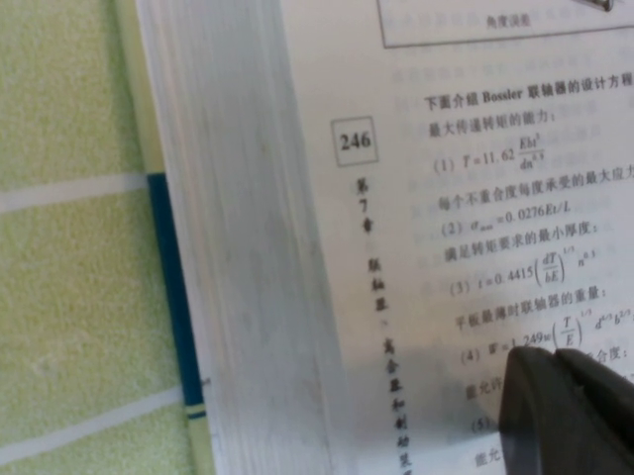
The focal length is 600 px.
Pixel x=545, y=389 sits 94 mm from the camera.
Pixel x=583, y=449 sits 77 mm from the camera.
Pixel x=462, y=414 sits 125 mm from the camera.
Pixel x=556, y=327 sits 132 mm from the camera.
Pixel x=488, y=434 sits 127 mm from the camera.
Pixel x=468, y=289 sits 125 mm from the camera.
